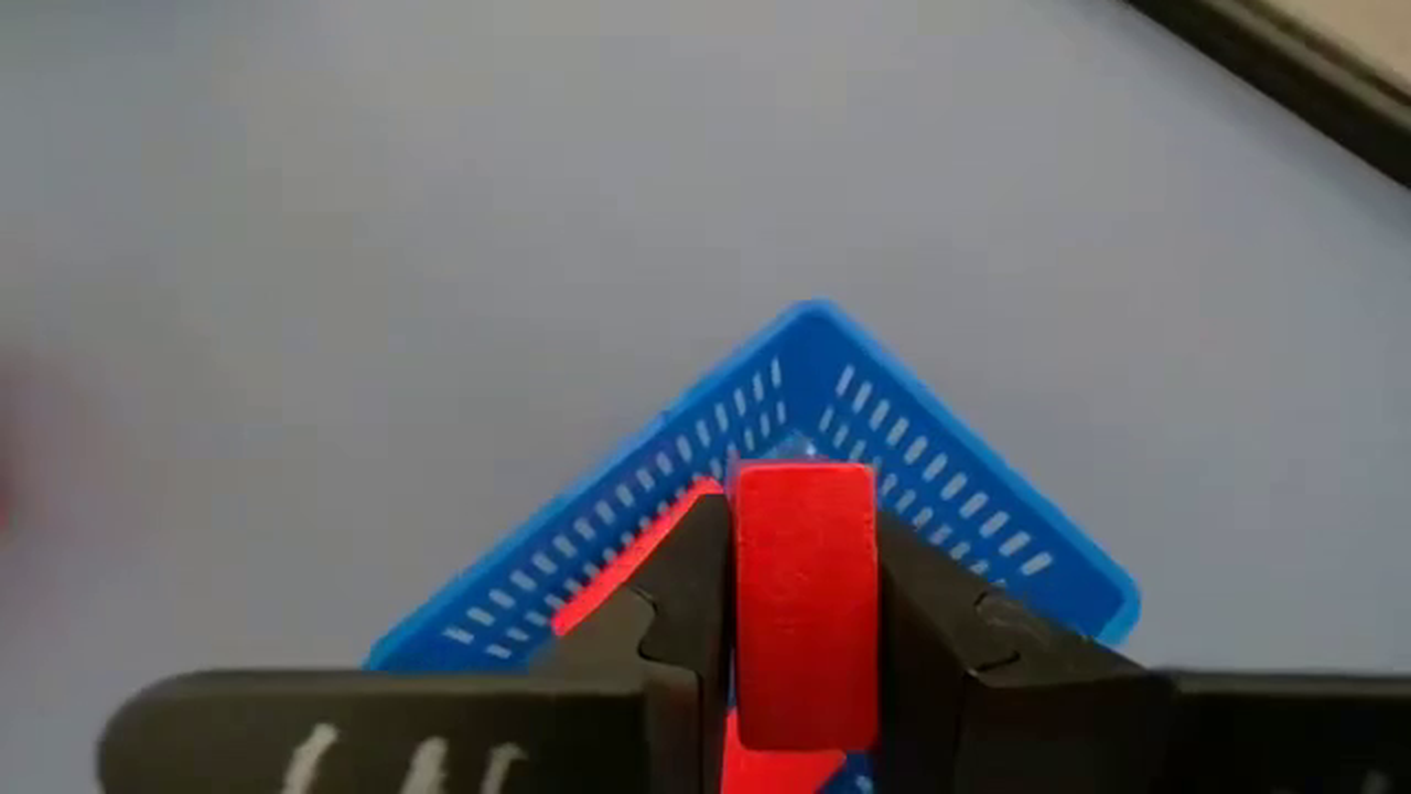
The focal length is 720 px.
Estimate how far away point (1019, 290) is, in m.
0.251
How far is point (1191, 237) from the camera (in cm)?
25.6
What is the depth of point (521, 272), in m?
0.265
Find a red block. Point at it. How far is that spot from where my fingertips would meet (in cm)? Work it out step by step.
Where the fingertips would meet: at (776, 522), depth ≈ 10.9 cm
Red block: at (805, 503), depth ≈ 7.7 cm
Ahead = object depth − fingertip depth = 7.7 − 10.9 = -3.2 cm
Right of the fingertips ≈ 0.0 cm
Down from the fingertips ≈ -0.7 cm
Distance = √(ahead² + right² + down²) = √((-3.2)² + 0.0² + (-0.7)²) = 3.3 cm
